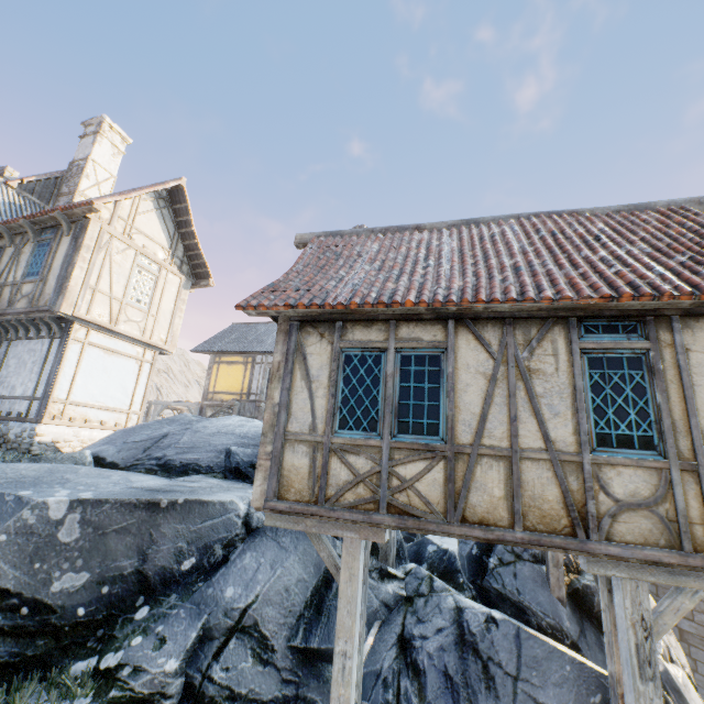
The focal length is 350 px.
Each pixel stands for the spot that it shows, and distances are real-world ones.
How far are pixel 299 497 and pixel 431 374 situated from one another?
257cm

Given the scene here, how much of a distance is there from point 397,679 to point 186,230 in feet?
47.6

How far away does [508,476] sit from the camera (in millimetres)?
4430

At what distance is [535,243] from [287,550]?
6.86 m

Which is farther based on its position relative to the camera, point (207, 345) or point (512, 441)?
point (207, 345)

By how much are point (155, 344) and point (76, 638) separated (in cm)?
929

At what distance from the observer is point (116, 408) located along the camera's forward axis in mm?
11266

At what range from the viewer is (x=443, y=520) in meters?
4.44

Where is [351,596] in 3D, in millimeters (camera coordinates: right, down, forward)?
(-7, 3205, 4609)

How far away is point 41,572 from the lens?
456 cm

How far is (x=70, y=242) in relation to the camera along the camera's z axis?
10250 mm

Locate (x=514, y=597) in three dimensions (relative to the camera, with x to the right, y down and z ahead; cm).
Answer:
(315, 477, 684)

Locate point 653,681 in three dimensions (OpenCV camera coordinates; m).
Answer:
(3.16, 3.45, 3.69)

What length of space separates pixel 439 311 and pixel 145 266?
11.2 m

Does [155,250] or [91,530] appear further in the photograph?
[155,250]

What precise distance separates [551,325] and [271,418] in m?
4.28

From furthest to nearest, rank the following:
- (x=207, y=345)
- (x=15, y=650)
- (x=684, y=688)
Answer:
(x=207, y=345) → (x=684, y=688) → (x=15, y=650)

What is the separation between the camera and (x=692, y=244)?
5.38m

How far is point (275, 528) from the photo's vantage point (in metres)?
6.25

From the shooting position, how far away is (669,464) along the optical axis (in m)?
4.04

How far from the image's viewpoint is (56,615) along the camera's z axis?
464cm

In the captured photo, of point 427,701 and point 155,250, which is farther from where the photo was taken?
point 155,250

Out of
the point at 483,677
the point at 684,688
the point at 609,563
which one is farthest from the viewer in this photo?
the point at 684,688
